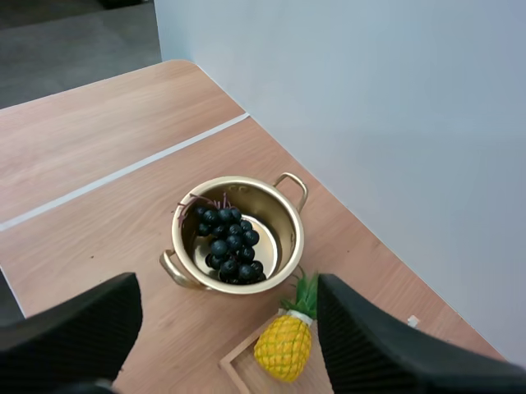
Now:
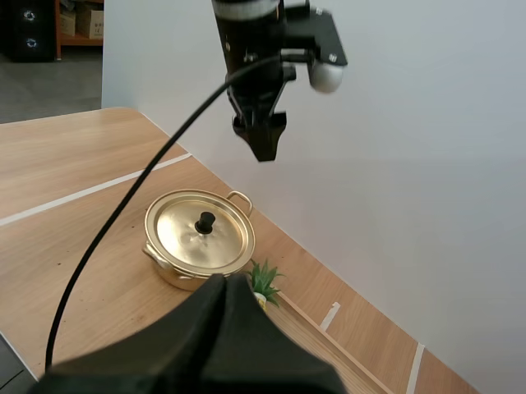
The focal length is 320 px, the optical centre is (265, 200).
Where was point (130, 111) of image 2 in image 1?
[184, 64]
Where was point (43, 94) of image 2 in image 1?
[132, 41]
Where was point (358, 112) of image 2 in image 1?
[475, 61]
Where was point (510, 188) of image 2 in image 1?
out of view
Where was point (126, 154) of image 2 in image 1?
[175, 120]
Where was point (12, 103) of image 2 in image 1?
[107, 53]
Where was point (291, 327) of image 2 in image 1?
hidden
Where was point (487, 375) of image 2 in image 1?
out of view
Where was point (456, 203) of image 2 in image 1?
out of view
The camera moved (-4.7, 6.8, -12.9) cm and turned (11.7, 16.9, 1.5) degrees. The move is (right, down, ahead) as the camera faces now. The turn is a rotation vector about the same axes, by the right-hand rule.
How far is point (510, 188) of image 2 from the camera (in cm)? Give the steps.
Same point in image 1: out of view, so can't triangulate
Depth ≈ 42.1 cm
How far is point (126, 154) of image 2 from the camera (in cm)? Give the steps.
Same point in image 1: (175, 120)
Lens distortion: small
With the camera's turn undone = (175, 120) rotated by (-11.7, -16.9, -1.5) degrees = (63, 185)
Shift in x = 63 − 126 = -63 px
Pixels from centre = 63 − 265 = -202 px
Depth = (focal length × move right − pixels from centre × move ahead) ÷ shift = (320 × (-4.7) − (-202) × (-12.9)) ÷ (-63) = (-1504 − 2605.8) ÷ (-63) = -4109.8 ÷ (-63) = 65.2 cm
